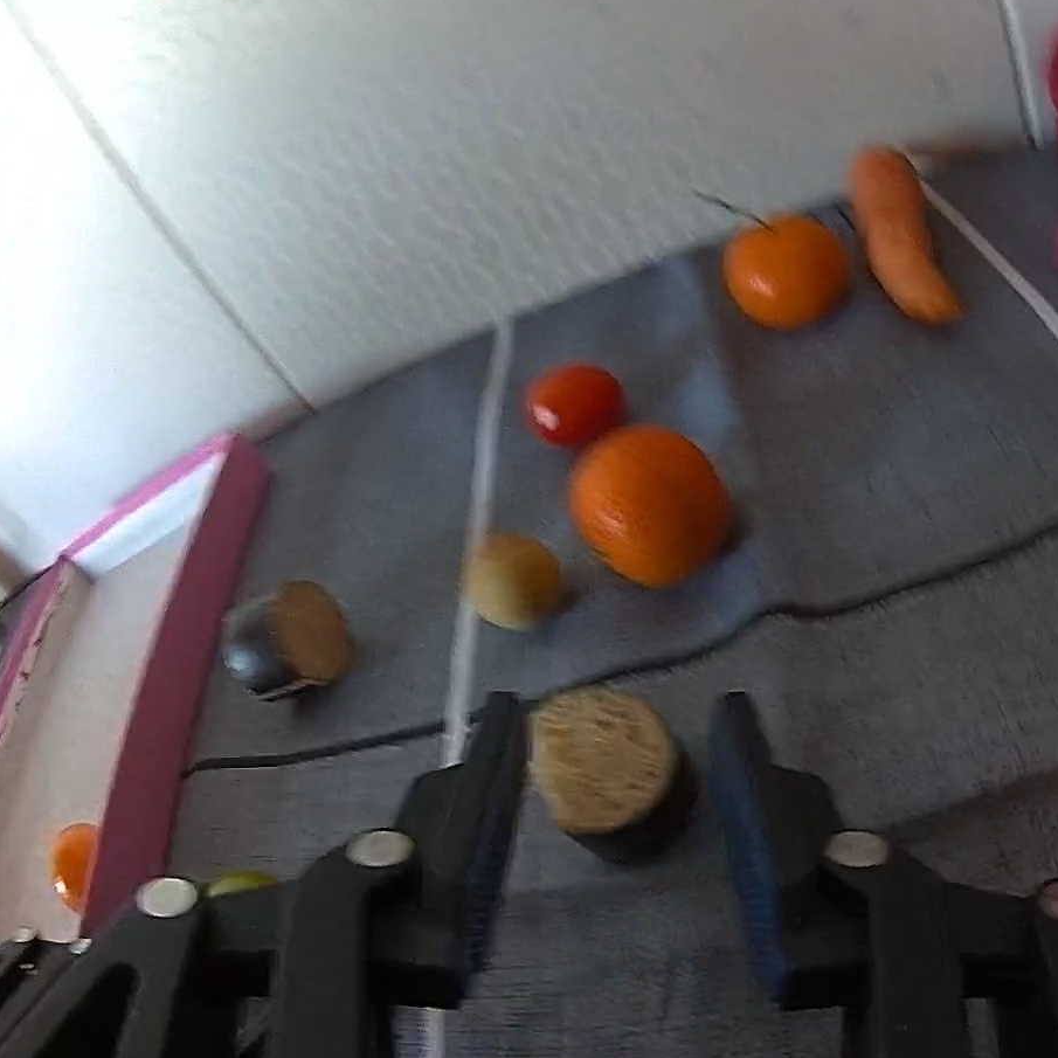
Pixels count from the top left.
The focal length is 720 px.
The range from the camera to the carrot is 223 millimetres.
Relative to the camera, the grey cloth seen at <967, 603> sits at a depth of 144 millimetres.
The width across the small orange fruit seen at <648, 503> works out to 40 millimetres.
